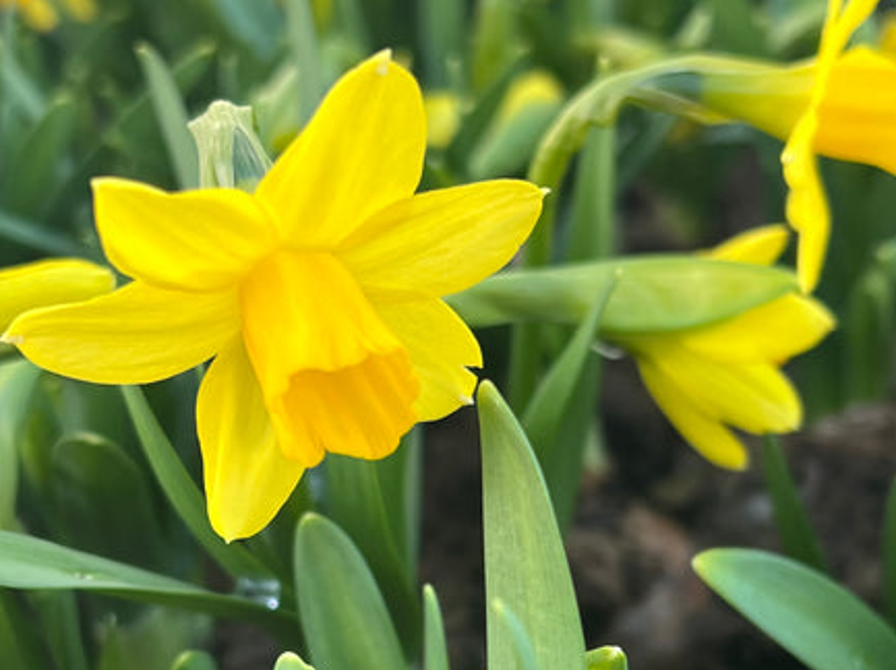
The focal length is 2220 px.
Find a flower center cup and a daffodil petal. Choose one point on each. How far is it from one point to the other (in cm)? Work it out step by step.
Flower center cup: at (325, 358), depth: about 22.4 cm
Daffodil petal: at (127, 333), depth: about 22.8 cm
Gap in the image plane: about 2.1 cm
Depth gap = 22.8 - 22.4 = 0.4 cm
Straight-line distance = sqrt(gap in the image plane^2 + depth gap^2) = sqrt(2.1^2 + 0.4^2) = 2.1 cm
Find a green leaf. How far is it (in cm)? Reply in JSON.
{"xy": [42, 563], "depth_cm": 25.1}
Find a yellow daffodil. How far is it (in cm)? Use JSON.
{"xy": [296, 294], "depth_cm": 22.6}
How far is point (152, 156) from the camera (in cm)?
37.2
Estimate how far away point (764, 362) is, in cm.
28.4
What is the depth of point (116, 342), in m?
0.228
